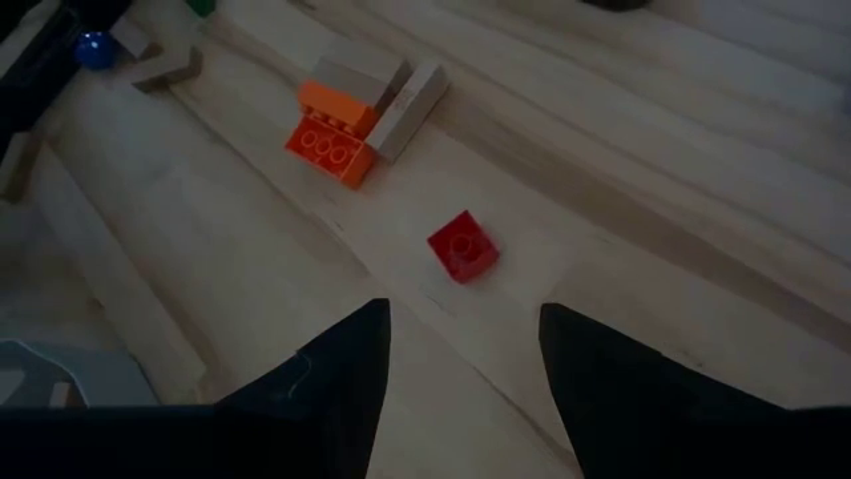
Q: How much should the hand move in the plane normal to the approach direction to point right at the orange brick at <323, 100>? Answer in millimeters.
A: 90 to the left; 42 up
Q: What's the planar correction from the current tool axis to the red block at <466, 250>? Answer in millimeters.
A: 11 to the right; 42 down
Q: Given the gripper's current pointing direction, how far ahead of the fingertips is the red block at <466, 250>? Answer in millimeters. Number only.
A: 149
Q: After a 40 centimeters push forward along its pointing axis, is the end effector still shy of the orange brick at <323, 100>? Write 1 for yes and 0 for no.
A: 0
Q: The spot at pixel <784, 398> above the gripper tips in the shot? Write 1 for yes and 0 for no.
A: 0
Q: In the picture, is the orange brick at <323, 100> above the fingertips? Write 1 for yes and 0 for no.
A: 1
